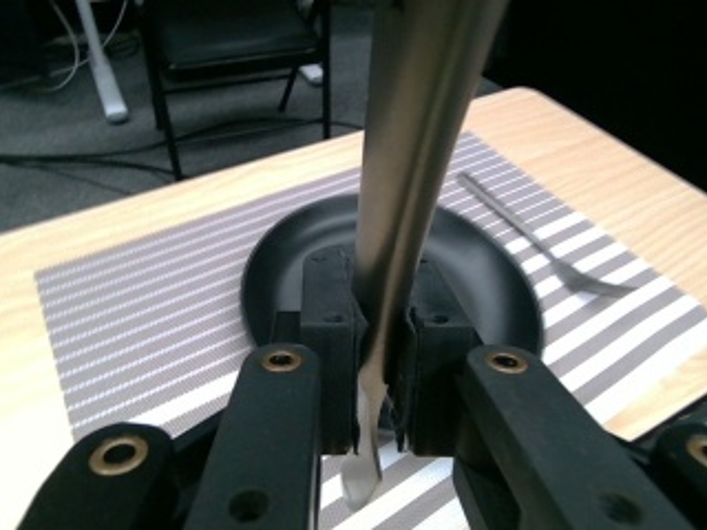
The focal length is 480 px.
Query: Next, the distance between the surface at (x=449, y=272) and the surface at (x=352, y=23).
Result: 2.133 meters
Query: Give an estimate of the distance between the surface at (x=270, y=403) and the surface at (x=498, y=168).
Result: 0.474 meters
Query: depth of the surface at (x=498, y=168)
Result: 0.494 meters
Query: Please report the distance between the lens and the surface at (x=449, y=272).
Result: 0.380 meters
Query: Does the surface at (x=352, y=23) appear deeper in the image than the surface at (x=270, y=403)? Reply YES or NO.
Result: YES
